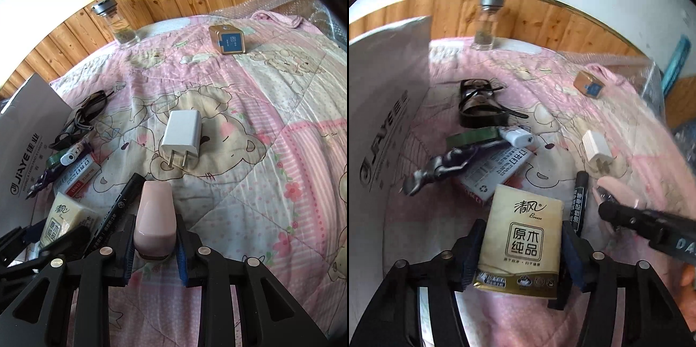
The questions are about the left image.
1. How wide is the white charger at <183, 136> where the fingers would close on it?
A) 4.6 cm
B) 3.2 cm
B)
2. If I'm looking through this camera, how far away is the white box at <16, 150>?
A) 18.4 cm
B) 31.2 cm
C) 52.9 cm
A)
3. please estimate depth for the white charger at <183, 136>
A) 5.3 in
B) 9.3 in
A)
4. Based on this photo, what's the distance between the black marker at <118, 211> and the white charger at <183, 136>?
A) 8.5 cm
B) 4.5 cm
A)
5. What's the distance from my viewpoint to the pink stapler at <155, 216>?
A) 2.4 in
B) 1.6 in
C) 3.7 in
C)
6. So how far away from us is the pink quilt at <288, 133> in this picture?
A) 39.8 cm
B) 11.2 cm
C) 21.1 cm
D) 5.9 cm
B)
